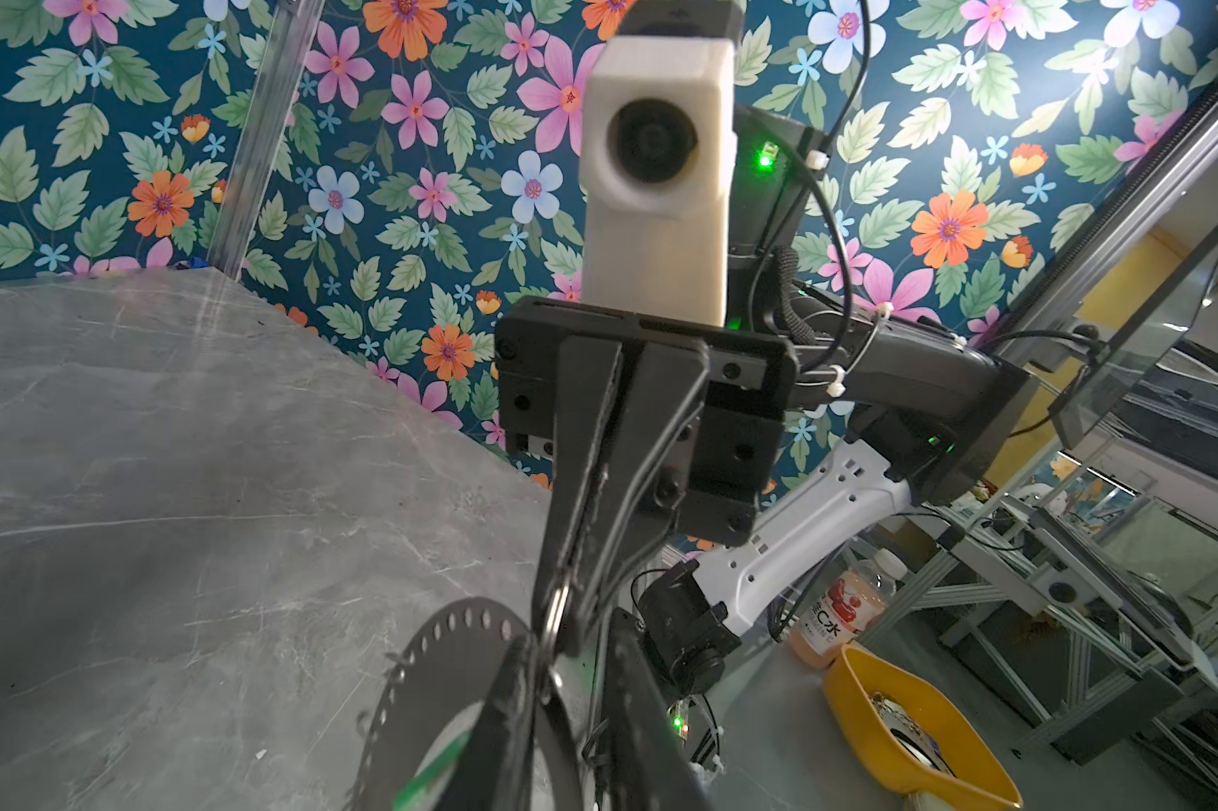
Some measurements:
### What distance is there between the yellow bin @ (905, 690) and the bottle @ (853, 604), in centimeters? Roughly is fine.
18

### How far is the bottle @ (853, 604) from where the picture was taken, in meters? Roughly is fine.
0.69

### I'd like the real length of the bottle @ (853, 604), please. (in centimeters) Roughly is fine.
20

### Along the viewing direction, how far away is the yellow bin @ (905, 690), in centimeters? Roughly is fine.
73

